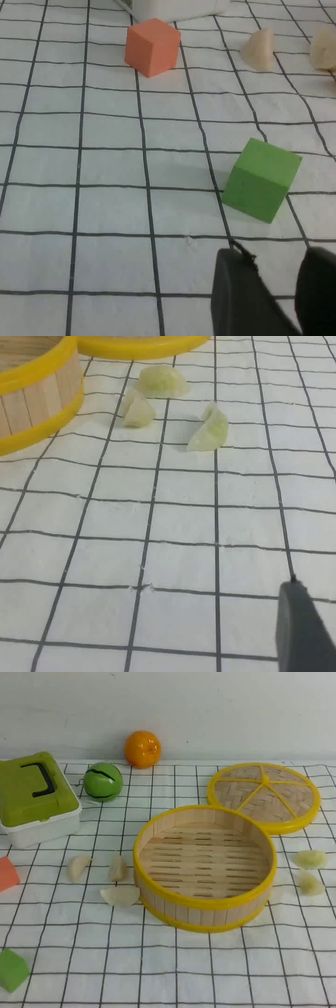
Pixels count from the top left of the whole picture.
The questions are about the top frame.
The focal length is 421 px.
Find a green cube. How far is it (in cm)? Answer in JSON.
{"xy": [260, 179], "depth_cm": 25.8}
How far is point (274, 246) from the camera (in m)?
0.268
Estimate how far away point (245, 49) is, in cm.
44.0
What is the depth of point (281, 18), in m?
0.516
